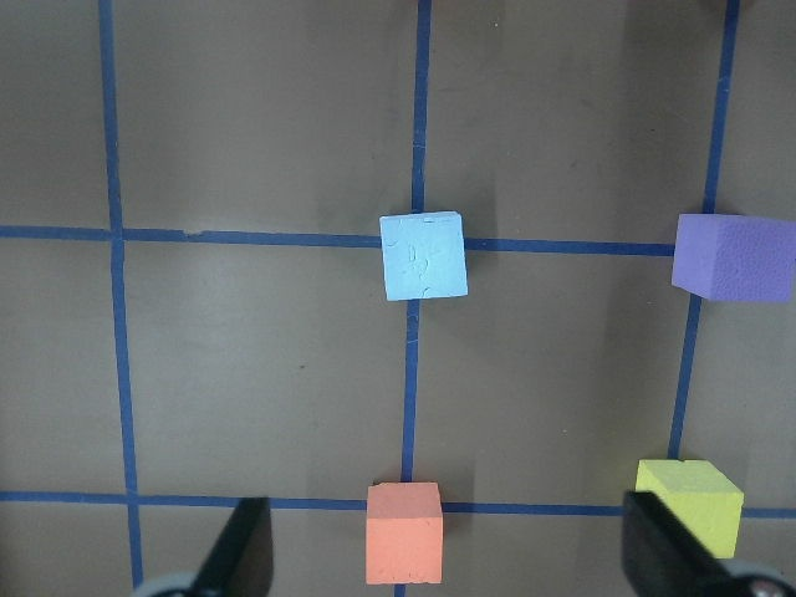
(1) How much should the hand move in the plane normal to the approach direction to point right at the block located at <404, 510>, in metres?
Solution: 0.009m left / 0.151m down
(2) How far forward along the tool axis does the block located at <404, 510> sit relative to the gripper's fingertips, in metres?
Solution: 0.300m
